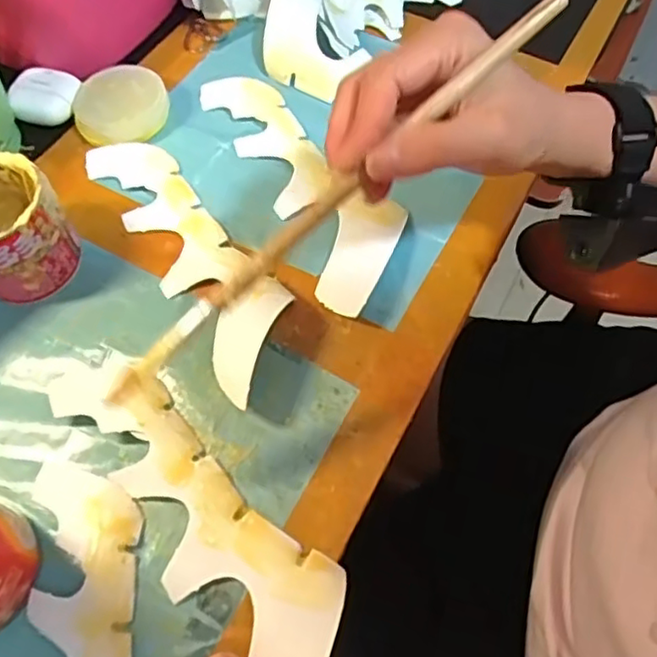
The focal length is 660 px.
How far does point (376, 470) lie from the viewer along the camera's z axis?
0.373m

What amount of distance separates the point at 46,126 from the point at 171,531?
1.019ft

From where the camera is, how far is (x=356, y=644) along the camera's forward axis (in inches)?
21.33

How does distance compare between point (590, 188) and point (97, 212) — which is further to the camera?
point (97, 212)

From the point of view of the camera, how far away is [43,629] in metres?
0.338

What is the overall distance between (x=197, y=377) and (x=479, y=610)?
0.324 metres

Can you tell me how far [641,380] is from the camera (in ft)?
1.909

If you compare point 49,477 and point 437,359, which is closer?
point 49,477

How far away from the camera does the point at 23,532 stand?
0.349m

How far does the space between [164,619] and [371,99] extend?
269 millimetres

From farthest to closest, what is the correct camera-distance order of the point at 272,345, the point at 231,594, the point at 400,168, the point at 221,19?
the point at 221,19, the point at 272,345, the point at 231,594, the point at 400,168

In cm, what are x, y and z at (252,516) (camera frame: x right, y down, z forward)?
(-4.0, 9.7, 35.8)

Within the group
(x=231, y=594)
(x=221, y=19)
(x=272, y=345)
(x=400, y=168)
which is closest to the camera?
(x=400, y=168)

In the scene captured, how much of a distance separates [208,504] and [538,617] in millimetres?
221

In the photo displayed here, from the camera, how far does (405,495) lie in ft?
1.938

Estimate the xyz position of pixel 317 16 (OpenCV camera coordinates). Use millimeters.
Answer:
(-9, -252, 509)

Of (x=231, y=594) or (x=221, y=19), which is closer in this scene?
(x=231, y=594)

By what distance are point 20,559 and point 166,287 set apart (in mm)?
169

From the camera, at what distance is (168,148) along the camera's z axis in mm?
480

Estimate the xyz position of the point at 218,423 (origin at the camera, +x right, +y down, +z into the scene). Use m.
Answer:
(-0.063, 0.053, 0.384)

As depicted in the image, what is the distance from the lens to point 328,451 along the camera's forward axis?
37.5 cm

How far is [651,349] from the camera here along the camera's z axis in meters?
0.571

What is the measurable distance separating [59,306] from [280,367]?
0.147 metres
